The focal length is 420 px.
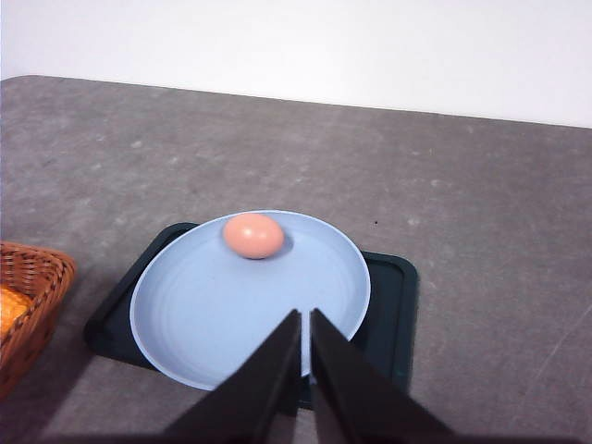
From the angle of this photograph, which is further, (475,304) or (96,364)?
(475,304)

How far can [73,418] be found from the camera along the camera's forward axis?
0.987 feet

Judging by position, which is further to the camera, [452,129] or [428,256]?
[452,129]

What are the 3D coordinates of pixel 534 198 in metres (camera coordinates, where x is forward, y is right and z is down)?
(0.488, 0.267, -0.026)

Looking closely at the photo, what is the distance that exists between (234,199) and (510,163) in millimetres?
360

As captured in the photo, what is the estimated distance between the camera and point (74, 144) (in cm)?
62.2

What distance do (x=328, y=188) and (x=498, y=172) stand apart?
0.22 metres

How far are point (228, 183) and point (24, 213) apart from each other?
23.9cm

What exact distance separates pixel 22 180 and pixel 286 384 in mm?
598

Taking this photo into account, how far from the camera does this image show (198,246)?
41.1cm

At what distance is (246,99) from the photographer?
736 millimetres

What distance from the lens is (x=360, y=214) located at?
1.560 feet

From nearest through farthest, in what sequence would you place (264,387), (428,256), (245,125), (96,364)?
(264,387) < (96,364) < (428,256) < (245,125)

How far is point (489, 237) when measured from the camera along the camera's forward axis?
44.0cm

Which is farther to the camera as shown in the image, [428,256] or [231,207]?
[231,207]

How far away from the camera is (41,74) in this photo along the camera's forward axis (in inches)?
33.82

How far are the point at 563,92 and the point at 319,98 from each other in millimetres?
364

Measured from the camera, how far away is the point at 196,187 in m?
0.53

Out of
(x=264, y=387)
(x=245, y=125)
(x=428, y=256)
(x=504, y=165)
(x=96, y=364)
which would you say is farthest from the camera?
(x=245, y=125)

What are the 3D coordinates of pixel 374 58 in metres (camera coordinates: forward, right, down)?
(0.650, 0.109, -0.251)

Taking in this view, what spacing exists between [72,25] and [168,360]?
0.73m

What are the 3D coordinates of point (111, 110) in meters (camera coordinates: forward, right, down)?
(0.712, -0.326, -0.187)

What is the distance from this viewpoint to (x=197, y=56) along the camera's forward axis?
2.414 ft
